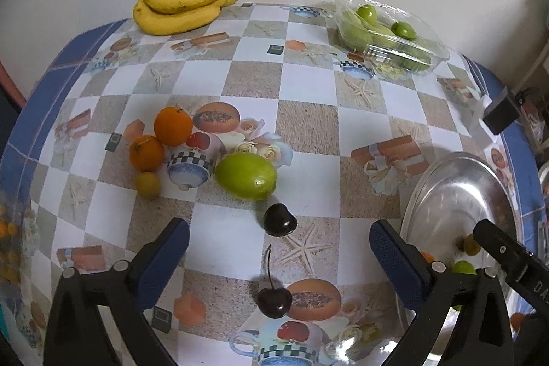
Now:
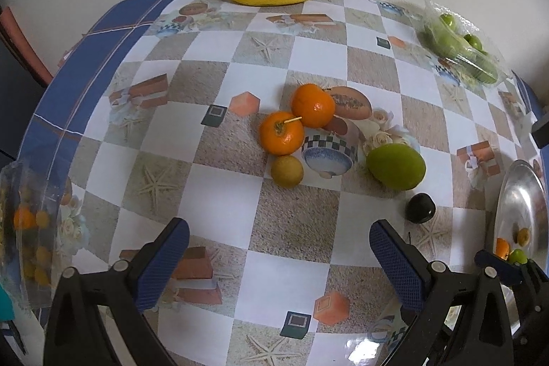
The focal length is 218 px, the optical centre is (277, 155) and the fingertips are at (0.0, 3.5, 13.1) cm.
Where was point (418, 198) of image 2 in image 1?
[273, 209]
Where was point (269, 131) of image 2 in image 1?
[131, 152]
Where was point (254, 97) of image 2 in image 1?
[141, 123]
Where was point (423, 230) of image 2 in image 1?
[292, 244]
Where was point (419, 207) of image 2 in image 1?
[273, 218]
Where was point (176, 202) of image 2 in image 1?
[86, 212]
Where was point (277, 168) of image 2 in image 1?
[138, 183]
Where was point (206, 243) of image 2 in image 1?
[102, 243]
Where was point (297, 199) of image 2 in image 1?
[159, 208]
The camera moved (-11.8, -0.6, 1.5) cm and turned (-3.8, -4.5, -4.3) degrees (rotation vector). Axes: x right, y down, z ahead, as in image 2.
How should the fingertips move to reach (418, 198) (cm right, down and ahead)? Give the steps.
In image 1: (273, 209)
Lens distortion: too large to triangulate
Depth by eye ≈ 15.9 cm
Right of the camera ≈ 12.3 cm
Down from the camera ≈ 3.8 cm
From the fingertips = (right, down, depth) − fingertips = (12.3, 3.8, 15.9) − (0.0, 3.5, 13.1) = (12.3, 0.3, 2.8) cm
Would the fingertips close on that exact spot? no
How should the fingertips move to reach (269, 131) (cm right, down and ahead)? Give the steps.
In image 1: (131, 152)
Lens distortion: too large to triangulate
Depth by eye ≈ 16.8 cm
Right of the camera = (x − centre x) × depth / focal length = (269 − 277) × 16.8 / 218 = -0.6 cm
Down from the camera = (y − centre y) × depth / focal length = (131 − 155) × 16.8 / 218 = -1.8 cm
From the fingertips = (right, down, depth) − fingertips = (-0.6, -1.8, 16.8) − (0.0, 3.5, 13.1) = (-0.6, -5.3, 3.7) cm
Would the fingertips close on that exact spot? no
